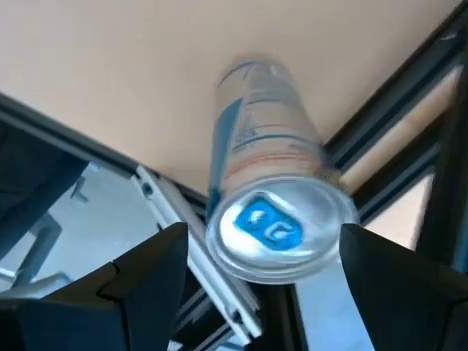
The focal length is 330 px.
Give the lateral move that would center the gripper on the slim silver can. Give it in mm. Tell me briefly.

Estimate: 4 mm right.

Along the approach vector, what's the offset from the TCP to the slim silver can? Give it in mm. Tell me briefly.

Close to 6 mm.

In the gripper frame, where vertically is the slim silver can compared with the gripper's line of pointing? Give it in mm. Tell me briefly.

9 mm up in the wrist view.

